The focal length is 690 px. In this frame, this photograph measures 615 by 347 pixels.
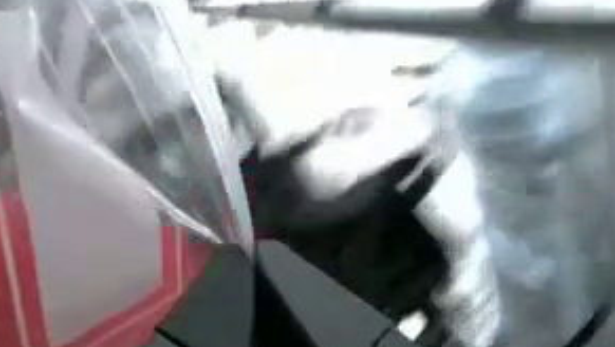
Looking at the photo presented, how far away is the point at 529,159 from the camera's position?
2.98 metres

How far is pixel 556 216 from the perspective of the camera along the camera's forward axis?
3.01 metres

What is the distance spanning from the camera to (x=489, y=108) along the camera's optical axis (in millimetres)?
2981

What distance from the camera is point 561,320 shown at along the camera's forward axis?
10.331ft

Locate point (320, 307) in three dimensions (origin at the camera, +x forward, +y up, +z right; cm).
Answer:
(8.1, -1.5, 0.1)

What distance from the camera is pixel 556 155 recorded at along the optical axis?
2916 millimetres

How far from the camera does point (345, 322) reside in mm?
77

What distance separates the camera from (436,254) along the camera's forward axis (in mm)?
314

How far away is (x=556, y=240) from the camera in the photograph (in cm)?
304.6

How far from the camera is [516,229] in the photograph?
3.11 meters

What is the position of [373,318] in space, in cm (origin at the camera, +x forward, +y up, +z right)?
(7.9, -1.6, 0.7)

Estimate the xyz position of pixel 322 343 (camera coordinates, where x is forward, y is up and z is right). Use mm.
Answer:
(72, -17, 1)
